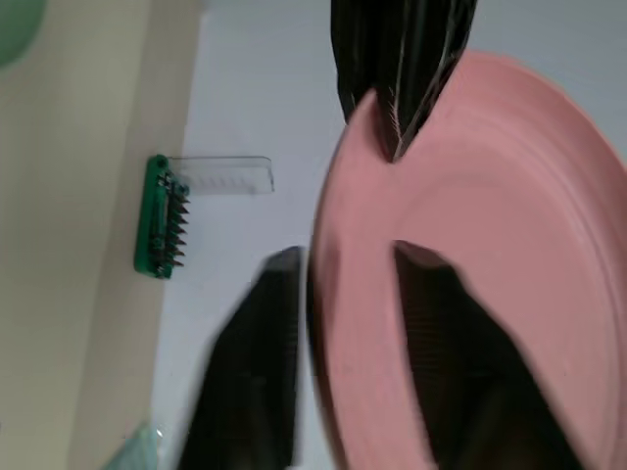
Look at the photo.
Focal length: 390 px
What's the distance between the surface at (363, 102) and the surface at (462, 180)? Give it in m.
0.061 metres.
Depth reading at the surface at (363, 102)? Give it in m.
0.113 metres.
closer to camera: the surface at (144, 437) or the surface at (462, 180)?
The surface at (462, 180).
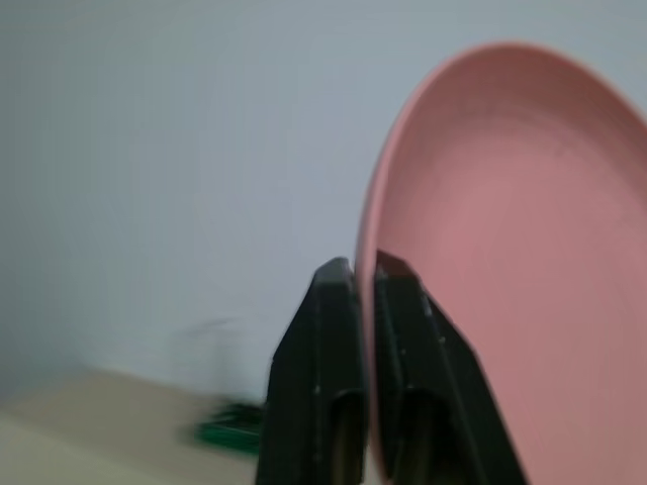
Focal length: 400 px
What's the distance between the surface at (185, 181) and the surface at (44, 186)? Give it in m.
0.341 metres.
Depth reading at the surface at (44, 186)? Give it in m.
0.827 metres.
